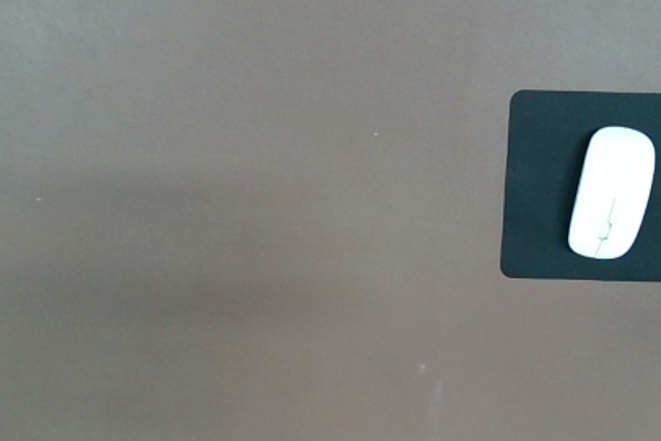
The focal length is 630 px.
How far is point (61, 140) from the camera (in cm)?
54.9
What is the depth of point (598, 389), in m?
0.581
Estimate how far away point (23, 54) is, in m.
0.534
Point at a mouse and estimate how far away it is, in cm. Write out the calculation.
Position in the image: (614, 192)
Endpoints: (598, 258), (628, 129)
Size in the image = √((628 − 598)² + (258 − 129)²) = 132 px
Actual size ≈ 11.0 cm
Depth = focal length × actual size ÷ size in the image = 630 × 11.0 ÷ 132 = 52.5 cm
